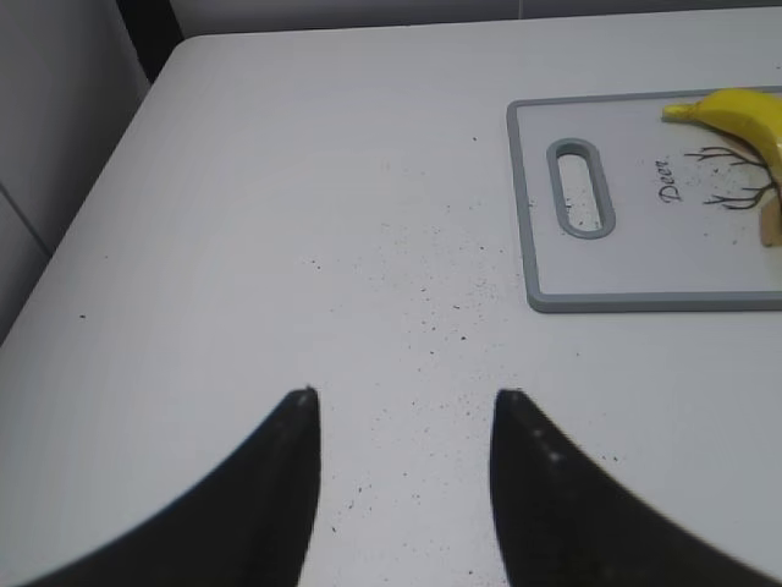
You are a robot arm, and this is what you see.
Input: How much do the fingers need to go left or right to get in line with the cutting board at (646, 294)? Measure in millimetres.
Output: right by 160 mm
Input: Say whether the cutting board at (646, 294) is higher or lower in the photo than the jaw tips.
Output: higher
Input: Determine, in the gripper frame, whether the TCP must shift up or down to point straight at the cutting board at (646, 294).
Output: down
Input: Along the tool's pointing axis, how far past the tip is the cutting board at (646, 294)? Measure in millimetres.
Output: 263 mm
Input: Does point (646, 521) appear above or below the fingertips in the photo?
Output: below
